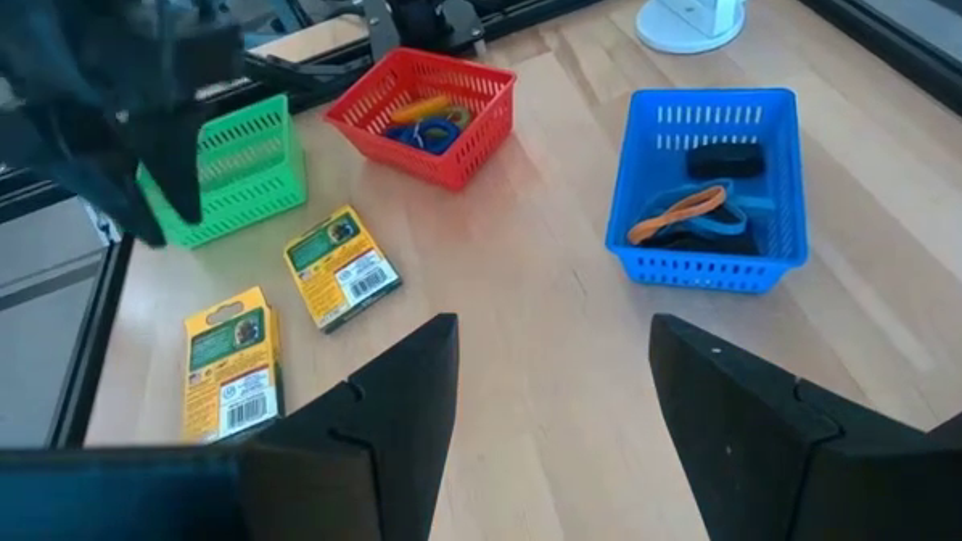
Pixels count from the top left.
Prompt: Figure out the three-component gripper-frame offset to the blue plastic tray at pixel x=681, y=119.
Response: Move 12.0 centimetres to the right, 0.6 centimetres up and 32.0 centimetres forward.

